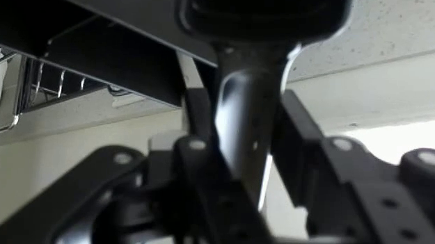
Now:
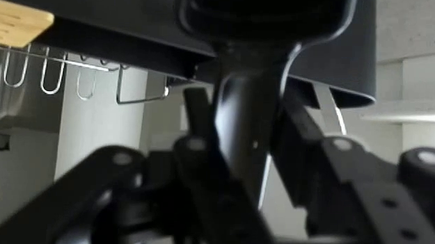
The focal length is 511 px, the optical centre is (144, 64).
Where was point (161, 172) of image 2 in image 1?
on the gripper
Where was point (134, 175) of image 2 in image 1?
on the gripper
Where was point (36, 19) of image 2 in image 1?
out of view
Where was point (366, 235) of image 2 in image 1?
on the gripper
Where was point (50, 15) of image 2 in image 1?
out of view
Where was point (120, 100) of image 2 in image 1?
out of view
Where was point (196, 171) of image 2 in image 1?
on the gripper
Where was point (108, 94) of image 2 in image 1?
out of view
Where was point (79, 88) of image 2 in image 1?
out of view
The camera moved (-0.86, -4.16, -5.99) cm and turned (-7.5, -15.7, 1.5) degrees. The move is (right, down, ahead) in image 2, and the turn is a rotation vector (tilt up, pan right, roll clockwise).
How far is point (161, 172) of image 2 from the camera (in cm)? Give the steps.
Match in image 1: it moves with the camera, so can't triangulate
Depth by eye ≈ 12.4 cm
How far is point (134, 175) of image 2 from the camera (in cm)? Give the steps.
Match in image 1: it moves with the camera, so can't triangulate
Depth by eye ≈ 11.4 cm
